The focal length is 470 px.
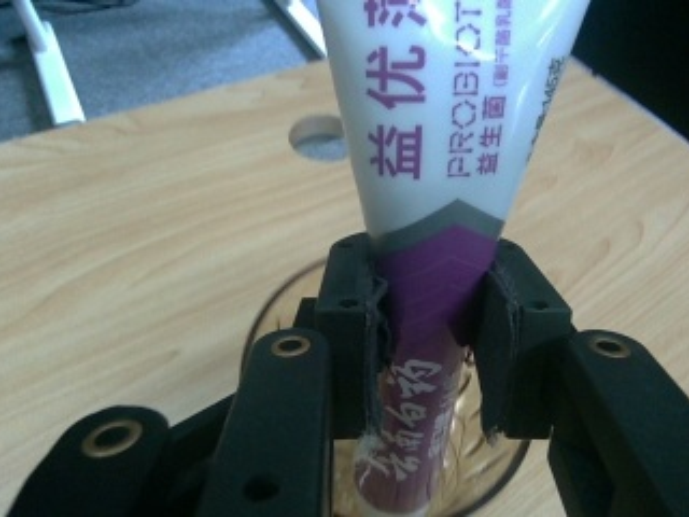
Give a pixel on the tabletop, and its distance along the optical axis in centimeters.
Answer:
(315, 134), 33.5 centimeters

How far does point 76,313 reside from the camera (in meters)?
0.240

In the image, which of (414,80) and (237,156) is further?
(237,156)

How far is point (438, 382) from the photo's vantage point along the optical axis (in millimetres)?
96

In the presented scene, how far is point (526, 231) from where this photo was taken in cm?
28.4

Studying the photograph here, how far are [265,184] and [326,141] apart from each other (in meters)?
0.062

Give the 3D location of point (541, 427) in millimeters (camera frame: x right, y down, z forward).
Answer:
(35, 30, 81)

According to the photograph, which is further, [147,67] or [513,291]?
[147,67]

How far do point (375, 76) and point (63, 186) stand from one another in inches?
10.91

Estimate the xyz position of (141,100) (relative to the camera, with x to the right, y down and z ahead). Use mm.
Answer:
(-526, -412, 1253)

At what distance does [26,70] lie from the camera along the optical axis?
1.312 meters

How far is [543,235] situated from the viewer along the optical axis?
0.283 metres

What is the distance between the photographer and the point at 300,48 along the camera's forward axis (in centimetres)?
142.9

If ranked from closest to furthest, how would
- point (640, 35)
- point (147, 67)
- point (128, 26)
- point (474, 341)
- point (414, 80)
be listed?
point (414, 80)
point (474, 341)
point (640, 35)
point (147, 67)
point (128, 26)

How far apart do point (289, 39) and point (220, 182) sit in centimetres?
132.3

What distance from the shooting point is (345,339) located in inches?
3.08

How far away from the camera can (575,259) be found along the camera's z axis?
0.273 meters

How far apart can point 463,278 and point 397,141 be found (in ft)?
0.096
